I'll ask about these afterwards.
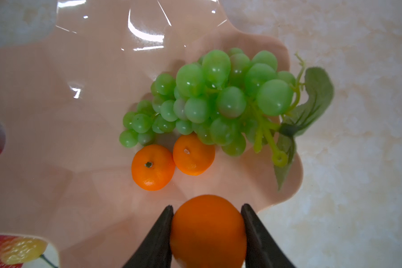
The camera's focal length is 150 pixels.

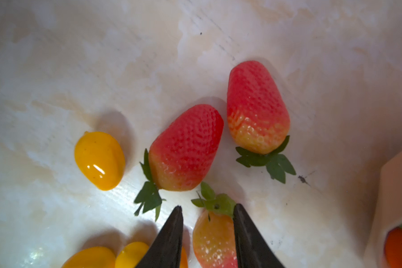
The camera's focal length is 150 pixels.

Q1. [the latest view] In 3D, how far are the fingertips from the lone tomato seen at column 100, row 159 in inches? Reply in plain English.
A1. From the fingertips, the distance to the lone tomato seen at column 100, row 159 comes to 3.0 in.

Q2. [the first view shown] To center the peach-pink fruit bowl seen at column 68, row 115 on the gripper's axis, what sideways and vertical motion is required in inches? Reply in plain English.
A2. The end effector points straight at the peach-pink fruit bowl seen at column 68, row 115 after shifting 5.7 in to the left and 1.2 in up.

